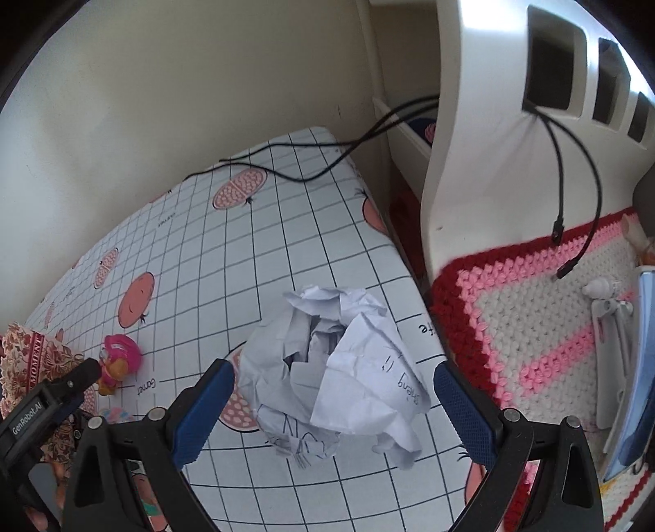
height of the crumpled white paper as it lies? 6.5 centimetres
